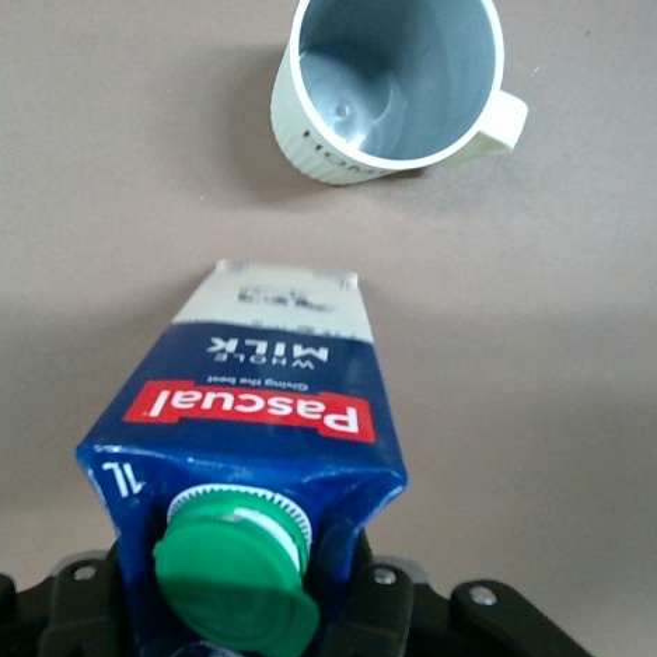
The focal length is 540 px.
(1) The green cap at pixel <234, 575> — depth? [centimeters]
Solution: About 10.2 cm
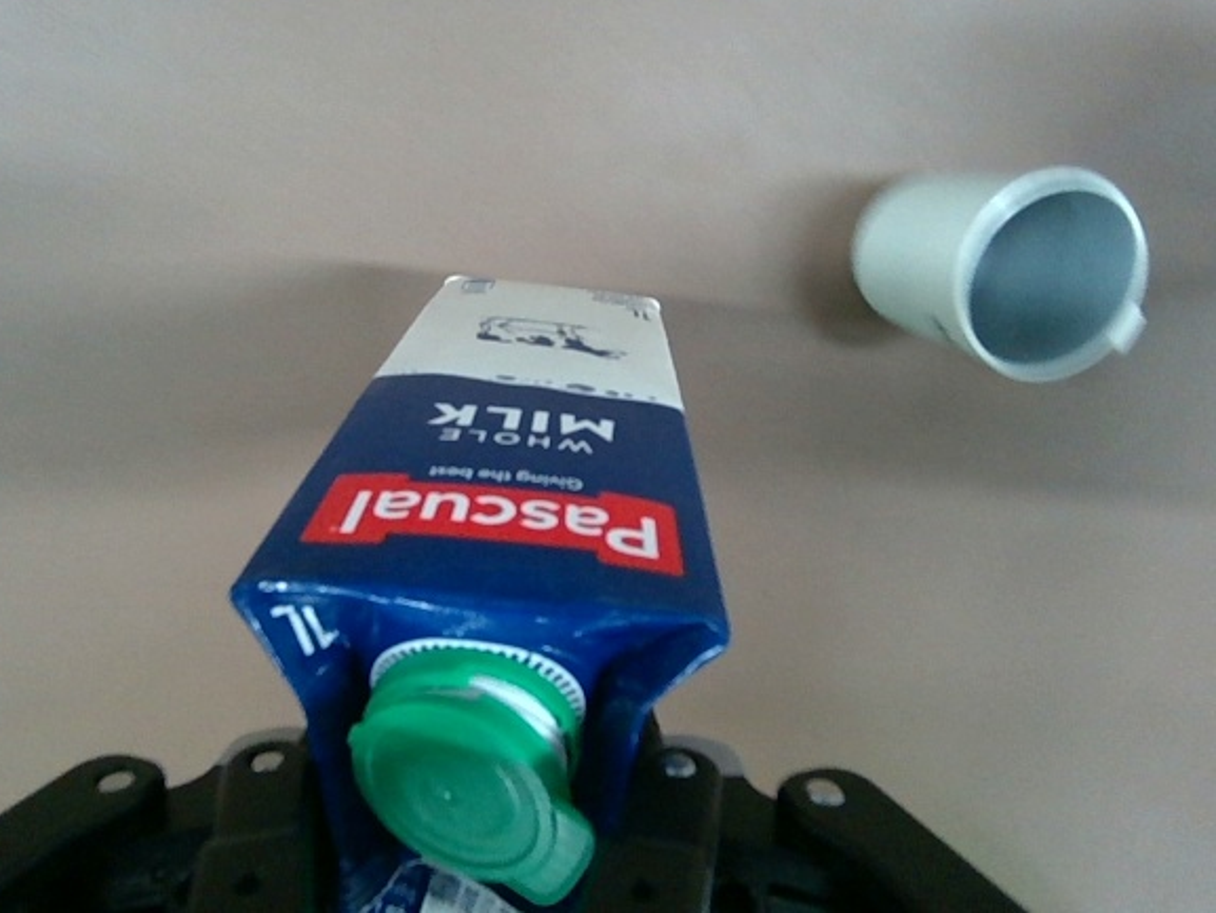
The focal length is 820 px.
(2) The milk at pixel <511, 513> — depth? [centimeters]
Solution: About 12.6 cm
